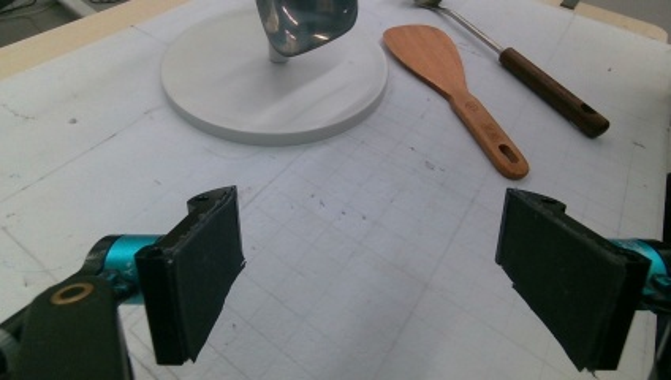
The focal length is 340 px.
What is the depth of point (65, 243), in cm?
20.8
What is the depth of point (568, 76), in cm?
36.0
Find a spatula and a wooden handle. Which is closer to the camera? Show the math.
Spatula: at (420, 45), depth ≈ 36.1 cm
Wooden handle: at (557, 97), depth ≈ 31.4 cm
Compare the depths: 31.4 < 36.1
Answer: wooden handle
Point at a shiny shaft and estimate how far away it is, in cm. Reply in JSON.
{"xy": [454, 16], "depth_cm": 41.5}
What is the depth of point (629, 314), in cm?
6.5
